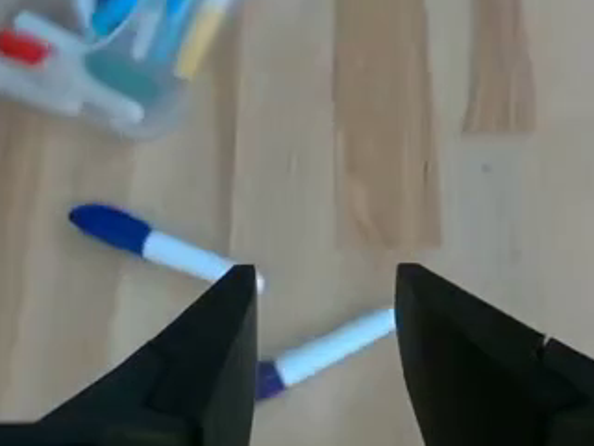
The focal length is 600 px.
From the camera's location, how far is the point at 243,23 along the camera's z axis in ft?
0.94

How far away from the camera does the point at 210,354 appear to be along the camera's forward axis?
0.07 metres

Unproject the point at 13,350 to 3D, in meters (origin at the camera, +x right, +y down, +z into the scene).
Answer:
(-0.117, 0.052, 0.247)

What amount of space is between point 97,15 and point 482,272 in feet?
0.69

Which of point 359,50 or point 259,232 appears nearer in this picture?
point 259,232

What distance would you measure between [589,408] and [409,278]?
4.3cm

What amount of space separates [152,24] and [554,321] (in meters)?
0.21

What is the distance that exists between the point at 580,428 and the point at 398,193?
198 mm

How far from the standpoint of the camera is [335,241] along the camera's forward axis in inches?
9.73

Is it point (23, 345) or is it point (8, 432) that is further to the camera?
point (23, 345)

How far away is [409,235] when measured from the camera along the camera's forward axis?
24.5 cm

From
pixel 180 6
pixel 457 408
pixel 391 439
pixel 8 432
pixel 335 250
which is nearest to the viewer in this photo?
pixel 8 432

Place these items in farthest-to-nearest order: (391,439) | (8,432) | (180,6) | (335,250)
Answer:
(180,6) > (335,250) > (391,439) > (8,432)

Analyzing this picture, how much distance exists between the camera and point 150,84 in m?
0.27

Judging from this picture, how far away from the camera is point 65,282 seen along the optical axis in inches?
10.00

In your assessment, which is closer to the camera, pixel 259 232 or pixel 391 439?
pixel 391 439

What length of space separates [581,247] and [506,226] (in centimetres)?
2.9

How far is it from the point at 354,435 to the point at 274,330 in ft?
0.16

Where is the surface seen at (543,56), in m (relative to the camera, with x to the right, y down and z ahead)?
(0.108, -0.073, 0.264)

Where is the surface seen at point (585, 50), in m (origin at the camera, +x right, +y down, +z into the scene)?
(0.126, -0.075, 0.262)

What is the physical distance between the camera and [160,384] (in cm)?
6.5

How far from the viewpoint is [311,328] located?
23.7 cm

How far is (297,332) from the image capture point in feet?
0.78
